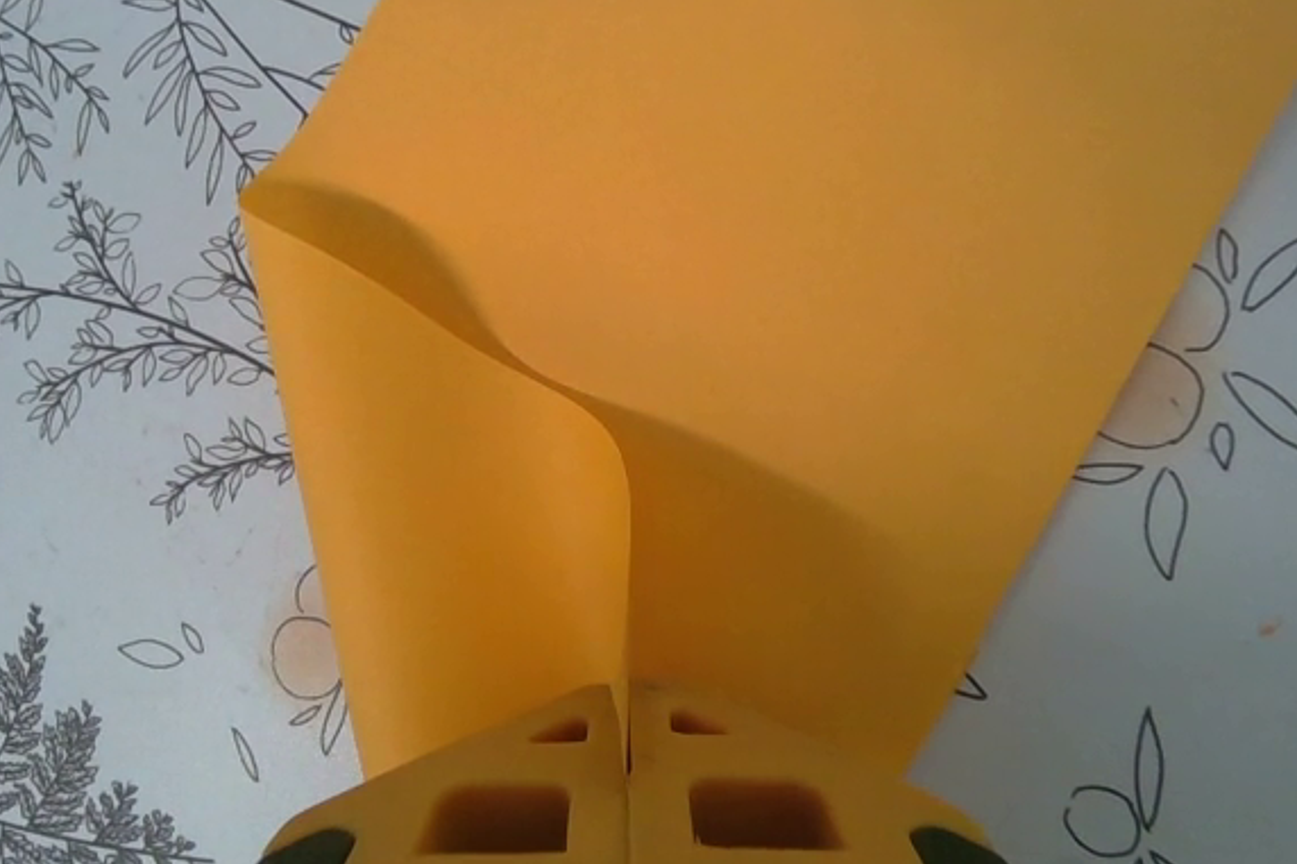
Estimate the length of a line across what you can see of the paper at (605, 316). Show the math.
Actual span ≈ 9.9 cm
Edge pixels: (268, 316), (1159, 316)
Span in pixels = 1159 − 268 = 891 px
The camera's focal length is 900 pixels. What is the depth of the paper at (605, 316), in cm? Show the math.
Distance from the camera = focal length × actual span / span in pixels = 900 × 9.9 / 891 = 10.0 cm
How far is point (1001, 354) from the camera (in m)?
0.090
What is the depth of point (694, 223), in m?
0.099
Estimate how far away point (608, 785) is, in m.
0.070
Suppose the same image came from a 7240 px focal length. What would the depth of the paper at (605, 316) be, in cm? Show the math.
Distance from the camera = focal length × actual span / span in pixels = 7240 × 9.9 / 891 = 80.4 cm
